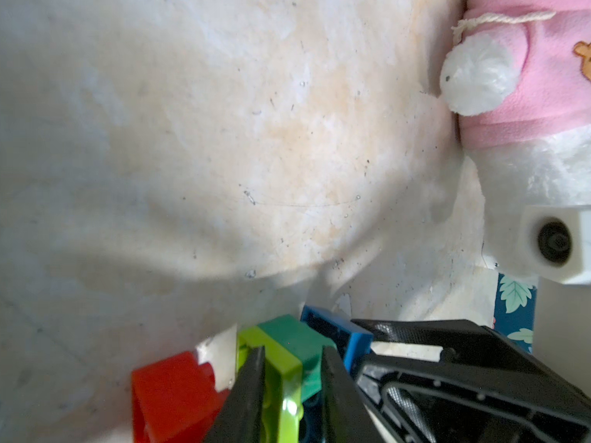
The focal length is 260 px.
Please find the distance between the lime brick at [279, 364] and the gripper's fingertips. 0.7cm
